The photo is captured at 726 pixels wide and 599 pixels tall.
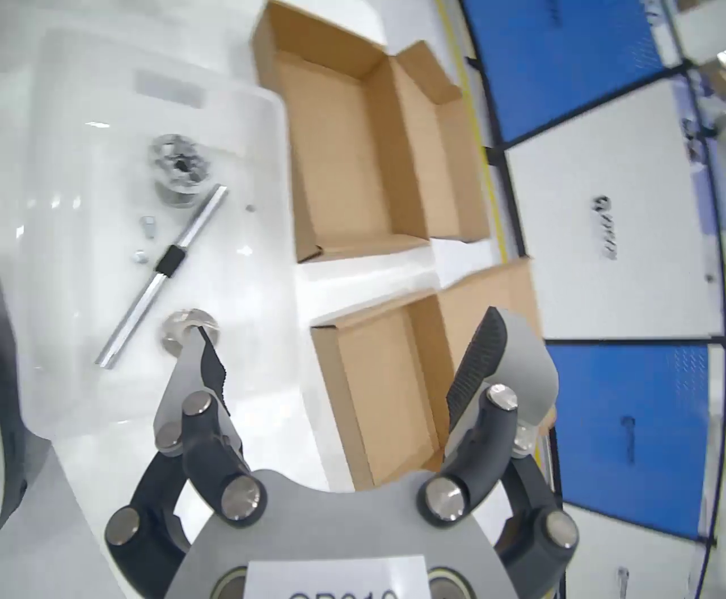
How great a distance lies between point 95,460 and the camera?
0.773 ft

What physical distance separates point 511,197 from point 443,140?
5.977 ft

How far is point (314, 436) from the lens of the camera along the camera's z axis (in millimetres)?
369

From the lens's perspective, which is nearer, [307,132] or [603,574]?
[307,132]

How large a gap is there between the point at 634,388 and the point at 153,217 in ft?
8.570

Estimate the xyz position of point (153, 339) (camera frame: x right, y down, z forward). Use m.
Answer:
(-0.208, 0.045, 0.275)

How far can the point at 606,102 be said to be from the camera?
1.588 meters

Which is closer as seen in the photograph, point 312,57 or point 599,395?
point 312,57

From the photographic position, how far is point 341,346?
40.4 cm

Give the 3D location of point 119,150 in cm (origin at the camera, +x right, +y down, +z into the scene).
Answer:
(-24.3, -14.9, 26.5)

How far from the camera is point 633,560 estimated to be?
1804mm

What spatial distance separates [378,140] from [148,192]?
1.191 feet

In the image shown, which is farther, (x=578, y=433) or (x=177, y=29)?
(x=578, y=433)

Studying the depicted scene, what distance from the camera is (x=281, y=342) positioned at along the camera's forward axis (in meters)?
0.353

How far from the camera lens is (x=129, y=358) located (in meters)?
0.261

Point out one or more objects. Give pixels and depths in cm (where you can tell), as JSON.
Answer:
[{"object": "long metal rod", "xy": [165, 261], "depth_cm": 27.3}, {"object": "toothed metal hub", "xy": [179, 158], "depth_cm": 25.8}, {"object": "round metal disc", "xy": [184, 330]}]

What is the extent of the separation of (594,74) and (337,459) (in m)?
2.577

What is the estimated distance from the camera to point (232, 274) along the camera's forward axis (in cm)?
32.6
